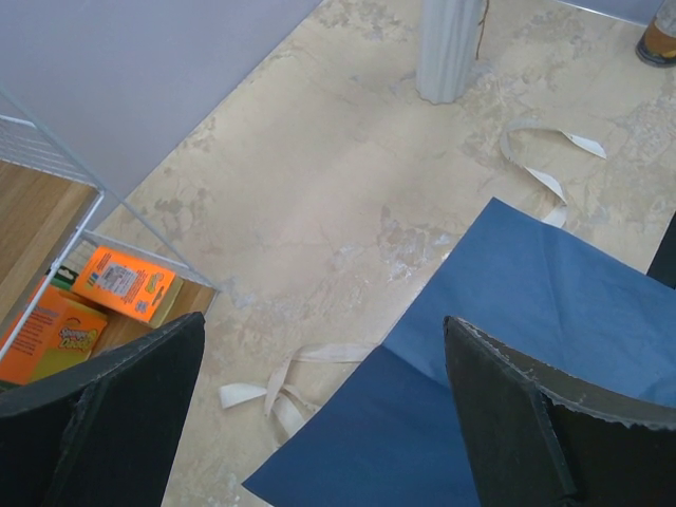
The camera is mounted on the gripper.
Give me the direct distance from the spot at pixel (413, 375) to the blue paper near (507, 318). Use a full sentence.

The blue paper near (507, 318) lies at a distance from the spot at pixel (413, 375) of about 15.0 centimetres.

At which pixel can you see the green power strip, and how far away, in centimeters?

I'd need a view that shows the green power strip, and this one doesn't.

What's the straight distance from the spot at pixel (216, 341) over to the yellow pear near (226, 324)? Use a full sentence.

I don't see any yellow pear in this image.

